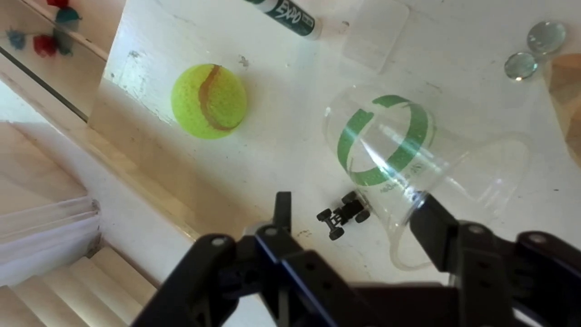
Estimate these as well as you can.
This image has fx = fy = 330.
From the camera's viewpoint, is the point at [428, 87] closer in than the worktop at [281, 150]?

yes

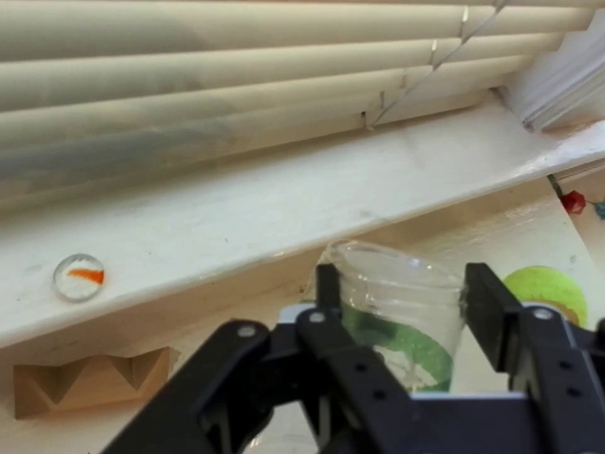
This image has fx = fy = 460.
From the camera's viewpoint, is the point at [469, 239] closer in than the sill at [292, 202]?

no

